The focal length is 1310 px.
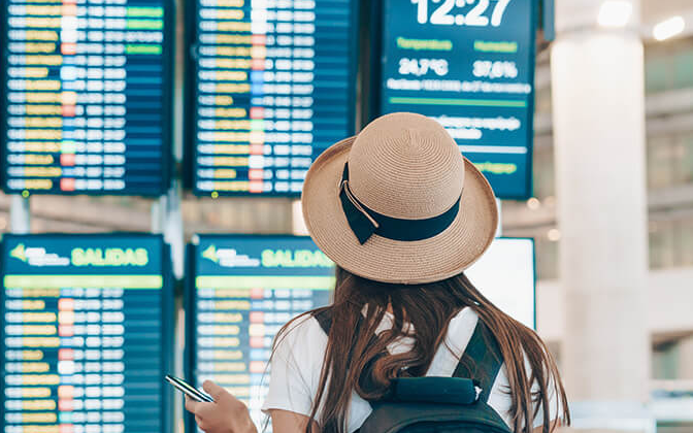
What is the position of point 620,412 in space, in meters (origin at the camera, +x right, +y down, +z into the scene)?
(4.44, 3.18, 21.11)

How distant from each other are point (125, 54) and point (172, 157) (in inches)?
18.1

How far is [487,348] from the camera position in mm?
2257

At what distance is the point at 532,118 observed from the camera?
5490 mm

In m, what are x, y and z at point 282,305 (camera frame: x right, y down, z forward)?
(-0.26, 0.36, 5.33)

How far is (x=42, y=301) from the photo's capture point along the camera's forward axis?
525 cm

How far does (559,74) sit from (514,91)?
17.1 metres

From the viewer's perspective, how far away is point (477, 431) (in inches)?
82.5

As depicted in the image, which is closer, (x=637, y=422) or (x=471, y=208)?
(x=471, y=208)

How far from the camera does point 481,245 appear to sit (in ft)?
7.64

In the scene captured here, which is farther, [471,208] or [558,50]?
[558,50]

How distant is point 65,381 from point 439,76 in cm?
195

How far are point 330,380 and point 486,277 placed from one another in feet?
10.1

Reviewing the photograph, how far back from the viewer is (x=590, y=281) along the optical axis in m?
22.3

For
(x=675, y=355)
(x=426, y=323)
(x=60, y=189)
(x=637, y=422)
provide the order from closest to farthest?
1. (x=426, y=323)
2. (x=60, y=189)
3. (x=637, y=422)
4. (x=675, y=355)

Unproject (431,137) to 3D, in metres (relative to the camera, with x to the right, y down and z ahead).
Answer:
(0.15, -0.14, 2.29)

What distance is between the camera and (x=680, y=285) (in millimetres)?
41250

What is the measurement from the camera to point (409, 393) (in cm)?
212

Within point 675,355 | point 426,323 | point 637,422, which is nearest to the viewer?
point 426,323

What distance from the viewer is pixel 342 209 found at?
237cm

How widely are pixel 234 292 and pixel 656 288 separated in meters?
37.8

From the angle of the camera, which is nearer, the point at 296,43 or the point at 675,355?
the point at 296,43

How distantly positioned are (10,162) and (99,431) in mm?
1135
